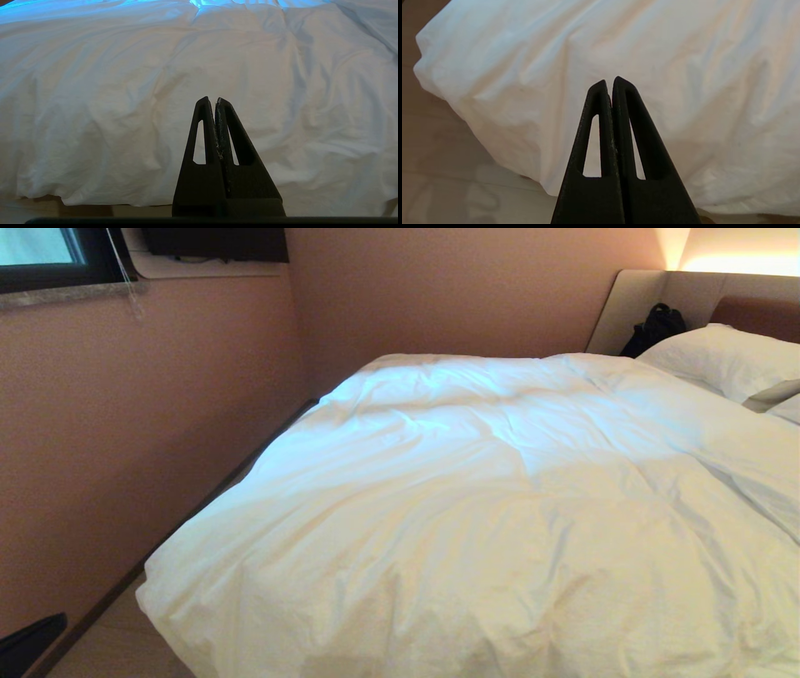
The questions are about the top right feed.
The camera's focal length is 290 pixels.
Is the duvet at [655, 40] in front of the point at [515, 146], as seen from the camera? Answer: yep
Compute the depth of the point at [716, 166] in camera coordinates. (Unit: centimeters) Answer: roughly 52.8 centimeters
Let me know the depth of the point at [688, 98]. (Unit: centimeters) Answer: roughly 46.8 centimeters
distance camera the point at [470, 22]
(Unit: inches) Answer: roughly 19.3 inches
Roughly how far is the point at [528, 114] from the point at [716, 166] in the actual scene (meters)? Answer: roughly 0.344 meters
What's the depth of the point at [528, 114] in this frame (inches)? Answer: roughly 19.7 inches
